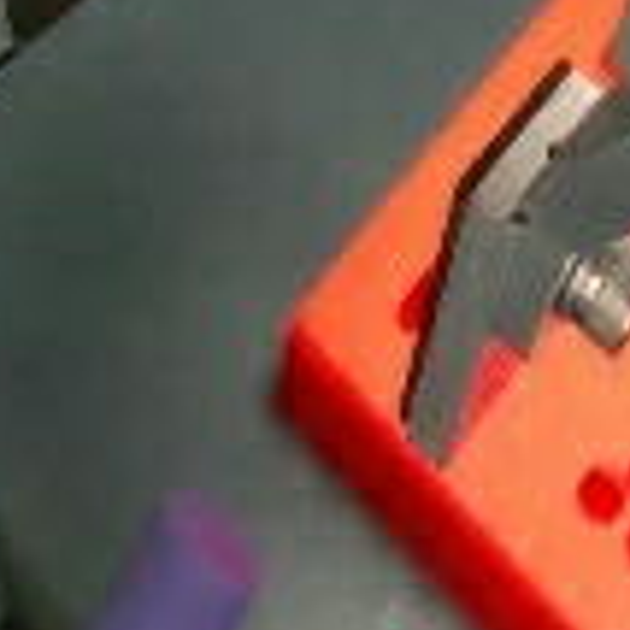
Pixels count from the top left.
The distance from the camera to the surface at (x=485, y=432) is 33.7cm.
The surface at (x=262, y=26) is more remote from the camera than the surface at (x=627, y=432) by 12.0cm.
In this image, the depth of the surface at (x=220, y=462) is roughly 37.2cm.
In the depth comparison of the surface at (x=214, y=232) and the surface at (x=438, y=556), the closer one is the surface at (x=438, y=556).
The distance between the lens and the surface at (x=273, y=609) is 35.1cm.
